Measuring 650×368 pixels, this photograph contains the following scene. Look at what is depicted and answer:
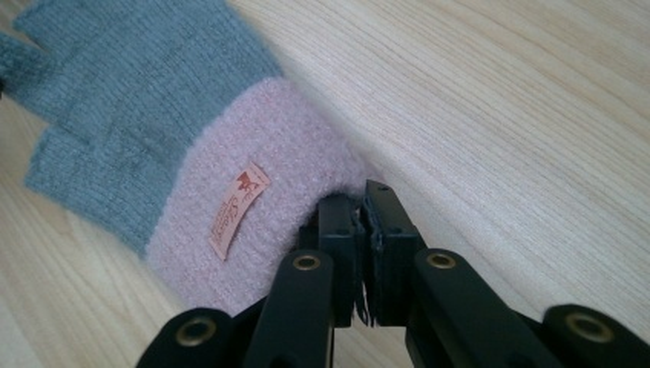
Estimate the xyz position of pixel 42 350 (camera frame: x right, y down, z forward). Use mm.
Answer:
(-122, 72, 144)

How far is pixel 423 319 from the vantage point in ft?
0.225

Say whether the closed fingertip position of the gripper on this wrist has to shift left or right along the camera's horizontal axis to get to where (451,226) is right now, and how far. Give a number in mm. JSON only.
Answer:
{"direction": "right", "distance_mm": 46}

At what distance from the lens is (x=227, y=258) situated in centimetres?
10.7

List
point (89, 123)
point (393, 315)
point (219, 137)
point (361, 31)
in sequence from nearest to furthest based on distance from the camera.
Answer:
point (393, 315)
point (219, 137)
point (89, 123)
point (361, 31)

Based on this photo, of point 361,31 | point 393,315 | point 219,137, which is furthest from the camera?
point 361,31

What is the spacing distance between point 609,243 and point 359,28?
5.98 inches

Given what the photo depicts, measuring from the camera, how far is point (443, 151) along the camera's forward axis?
0.505 feet

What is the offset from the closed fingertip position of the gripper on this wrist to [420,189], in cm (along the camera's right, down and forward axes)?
(3.4, -0.4, 3.7)

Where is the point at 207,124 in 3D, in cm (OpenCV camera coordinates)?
(-4.8, -2.4, 13.8)

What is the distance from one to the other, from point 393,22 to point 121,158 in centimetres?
14.9

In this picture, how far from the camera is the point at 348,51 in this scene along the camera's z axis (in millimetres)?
174

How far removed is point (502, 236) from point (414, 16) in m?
0.121

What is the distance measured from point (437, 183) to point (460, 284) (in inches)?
3.65

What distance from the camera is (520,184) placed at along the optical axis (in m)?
0.146

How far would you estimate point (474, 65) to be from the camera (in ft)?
0.542

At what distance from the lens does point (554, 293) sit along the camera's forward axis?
0.435ft

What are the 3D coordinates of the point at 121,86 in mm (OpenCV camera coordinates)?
(-95, -46, 156)

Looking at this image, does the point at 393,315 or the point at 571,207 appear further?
the point at 571,207

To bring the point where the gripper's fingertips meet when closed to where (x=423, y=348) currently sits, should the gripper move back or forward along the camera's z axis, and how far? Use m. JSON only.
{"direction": "back", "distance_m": 0.046}

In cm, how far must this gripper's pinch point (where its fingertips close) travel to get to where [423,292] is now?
5.1

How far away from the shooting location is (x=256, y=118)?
12.5 centimetres

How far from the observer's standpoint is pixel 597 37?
164mm

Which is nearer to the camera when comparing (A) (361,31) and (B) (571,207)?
(B) (571,207)

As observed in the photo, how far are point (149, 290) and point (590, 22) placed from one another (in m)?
0.248

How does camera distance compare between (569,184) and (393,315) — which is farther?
(569,184)

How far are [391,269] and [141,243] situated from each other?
0.105 metres
